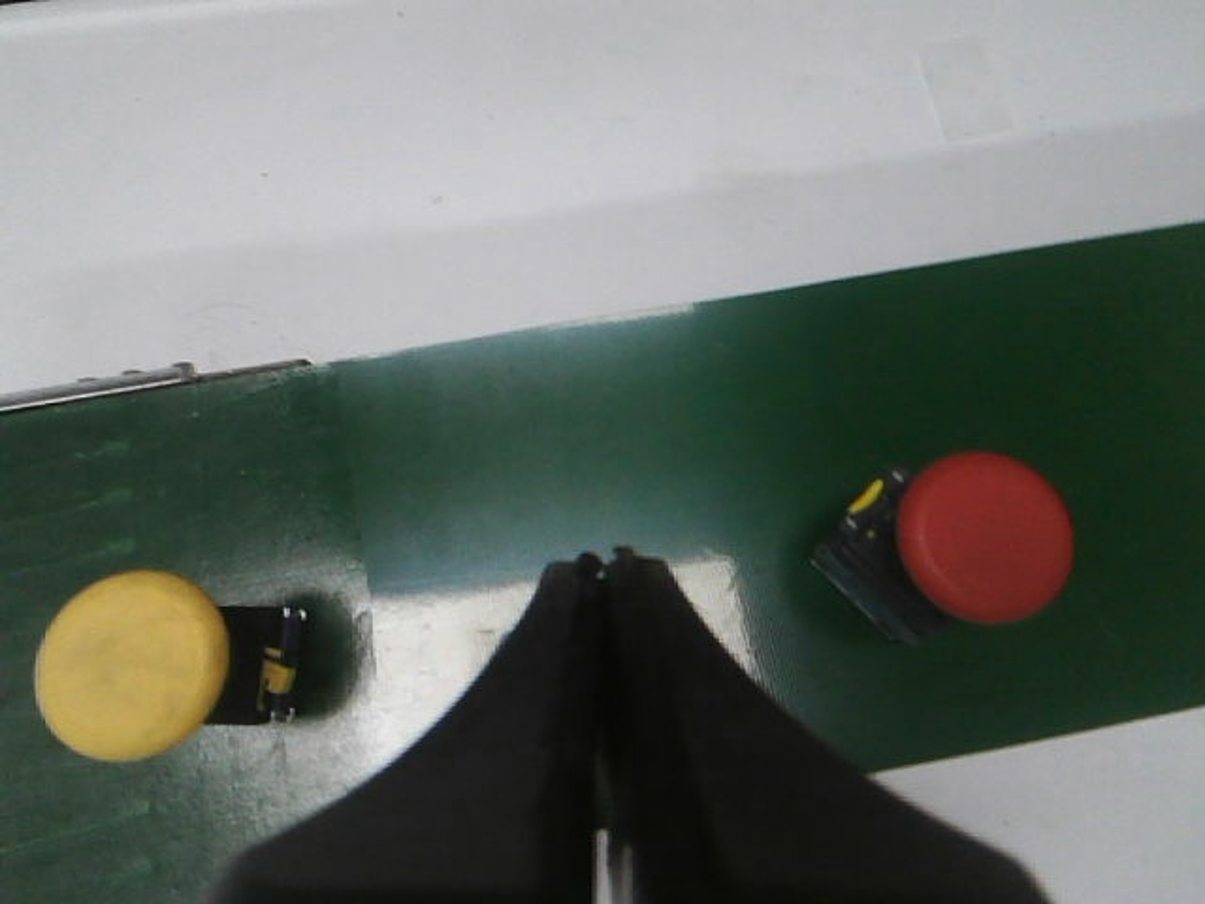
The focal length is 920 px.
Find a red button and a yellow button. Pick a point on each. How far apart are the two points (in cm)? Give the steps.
Red button: pixel (985, 537), depth ≈ 22.0 cm
Yellow button: pixel (132, 667), depth ≈ 20.8 cm
Offset in the image plane ≈ 19.8 cm
Depth offset = 22.0 - 20.8 = 1.2 cm
Total distance = sqrt(offset in the image plane^2 + depth offset^2) = sqrt(19.8^2 + 1.2^2) = 19.8 cm
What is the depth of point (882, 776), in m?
0.327
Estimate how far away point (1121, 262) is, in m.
0.299
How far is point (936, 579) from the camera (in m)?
0.219
